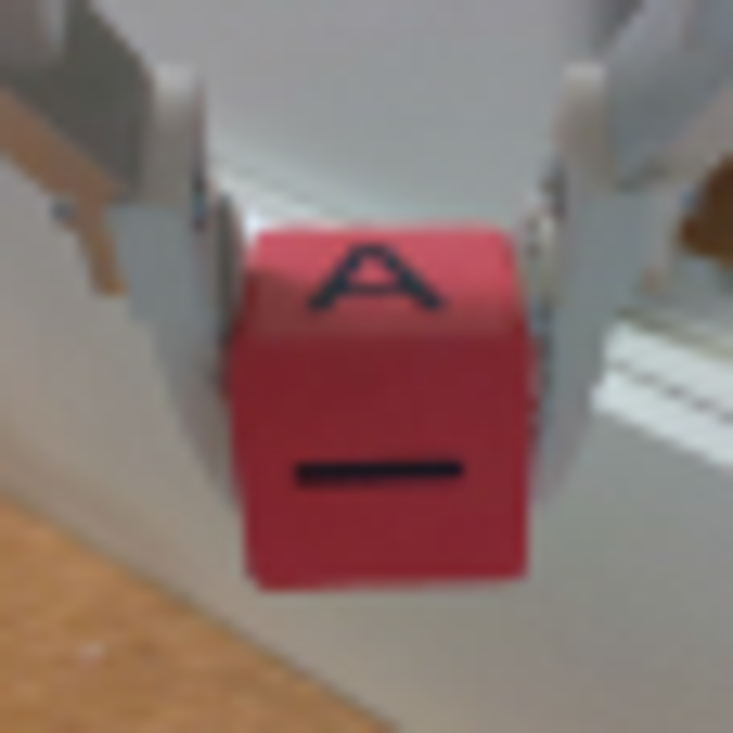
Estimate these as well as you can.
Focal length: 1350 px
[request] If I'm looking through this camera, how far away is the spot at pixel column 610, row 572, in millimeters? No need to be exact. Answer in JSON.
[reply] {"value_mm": 328}
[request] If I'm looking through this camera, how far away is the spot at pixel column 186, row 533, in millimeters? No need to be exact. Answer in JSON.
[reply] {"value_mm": 487}
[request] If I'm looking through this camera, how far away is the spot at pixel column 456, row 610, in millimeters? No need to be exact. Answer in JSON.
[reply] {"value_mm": 395}
